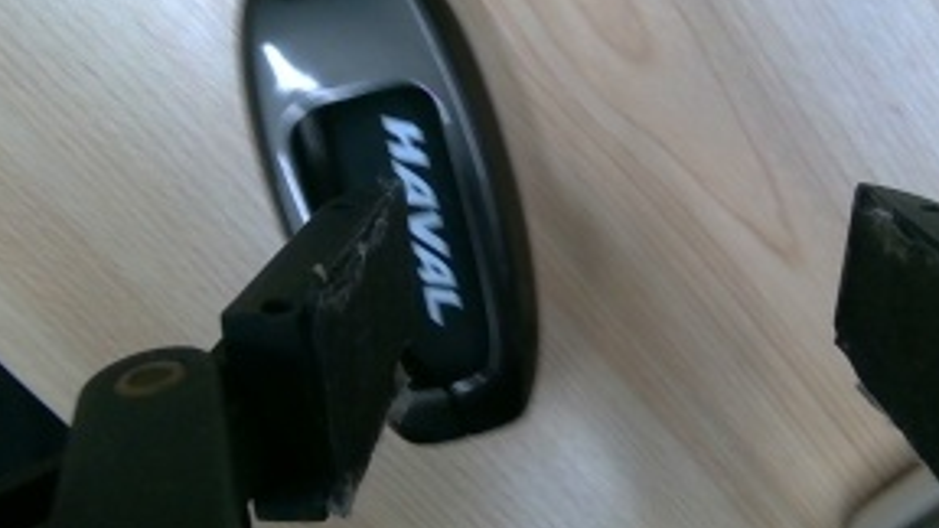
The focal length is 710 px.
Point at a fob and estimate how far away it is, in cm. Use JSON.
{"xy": [370, 105], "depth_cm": 11.7}
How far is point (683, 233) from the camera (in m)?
0.138
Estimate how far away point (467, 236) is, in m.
0.124
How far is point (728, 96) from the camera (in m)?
0.134
